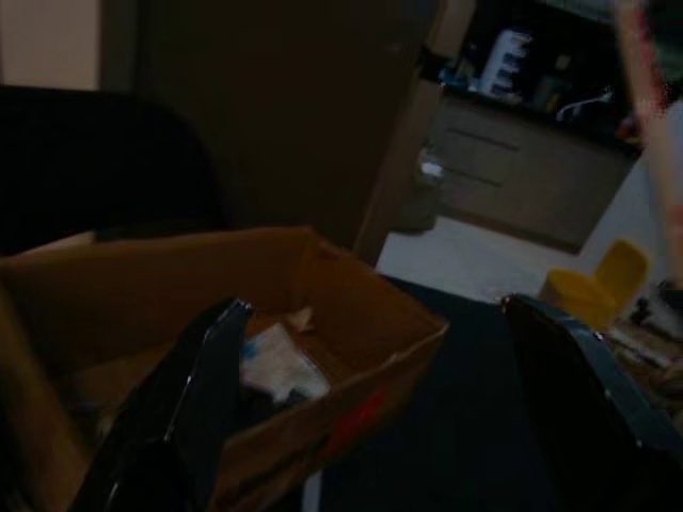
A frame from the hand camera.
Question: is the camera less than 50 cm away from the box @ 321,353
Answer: no

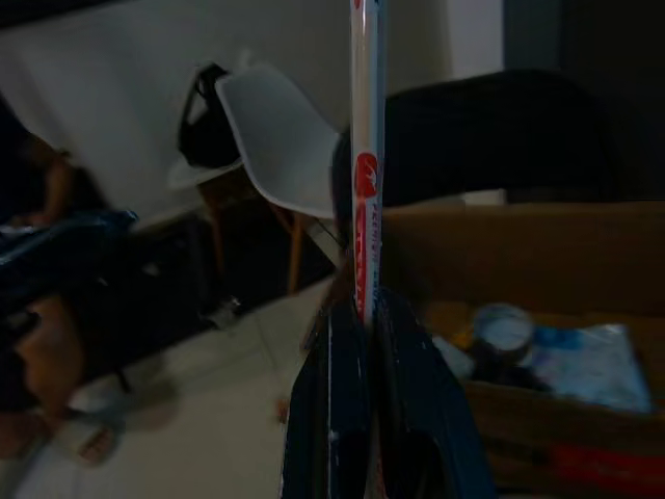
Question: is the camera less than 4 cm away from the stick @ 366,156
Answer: no

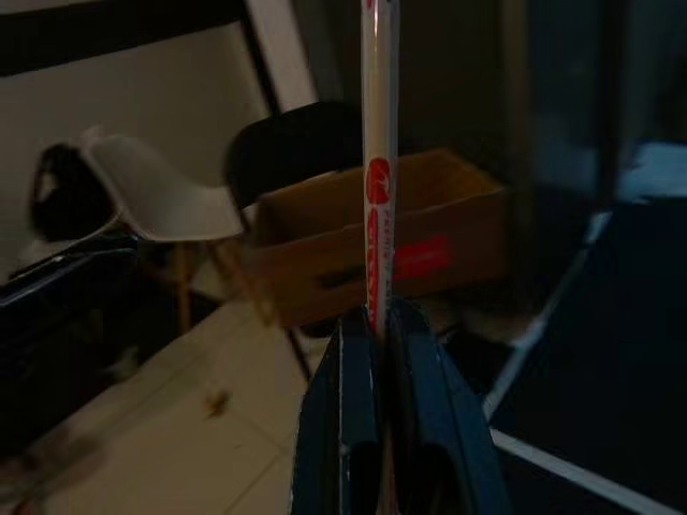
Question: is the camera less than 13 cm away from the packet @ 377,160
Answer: yes

